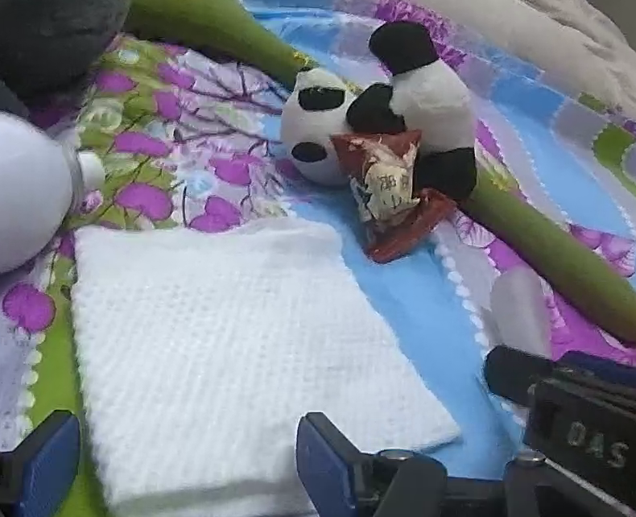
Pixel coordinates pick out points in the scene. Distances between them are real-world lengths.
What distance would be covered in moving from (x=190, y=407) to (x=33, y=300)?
0.234 feet

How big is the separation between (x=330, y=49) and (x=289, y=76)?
114 mm

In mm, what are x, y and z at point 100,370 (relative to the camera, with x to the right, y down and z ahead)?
(-64, 34, 170)

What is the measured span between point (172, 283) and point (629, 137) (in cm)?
57.5

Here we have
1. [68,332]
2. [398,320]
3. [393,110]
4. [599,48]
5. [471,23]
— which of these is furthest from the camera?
[599,48]

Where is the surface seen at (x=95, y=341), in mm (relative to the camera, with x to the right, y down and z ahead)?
(-69, 26, 180)

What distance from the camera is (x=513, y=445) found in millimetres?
216

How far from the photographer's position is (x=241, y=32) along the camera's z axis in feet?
1.309

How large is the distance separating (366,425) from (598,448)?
0.081 metres

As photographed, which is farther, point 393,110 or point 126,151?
point 393,110

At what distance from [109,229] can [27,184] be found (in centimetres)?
4.4

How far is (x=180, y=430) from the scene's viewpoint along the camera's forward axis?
6.41 inches

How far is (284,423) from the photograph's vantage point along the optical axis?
0.592 ft

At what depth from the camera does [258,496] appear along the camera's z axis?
0.157m

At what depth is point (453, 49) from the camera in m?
0.518

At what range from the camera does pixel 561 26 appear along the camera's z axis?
657 mm

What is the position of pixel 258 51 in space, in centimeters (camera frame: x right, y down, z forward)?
(-3.7, -14.0, 39.4)

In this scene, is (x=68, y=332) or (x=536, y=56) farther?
(x=536, y=56)

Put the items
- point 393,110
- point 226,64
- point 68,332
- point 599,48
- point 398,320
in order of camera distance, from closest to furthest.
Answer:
point 68,332 → point 398,320 → point 393,110 → point 226,64 → point 599,48

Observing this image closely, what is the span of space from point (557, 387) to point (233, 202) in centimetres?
16.5

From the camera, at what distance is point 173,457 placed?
0.154m

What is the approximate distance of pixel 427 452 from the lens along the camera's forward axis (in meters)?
0.196

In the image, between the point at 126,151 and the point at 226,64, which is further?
the point at 226,64
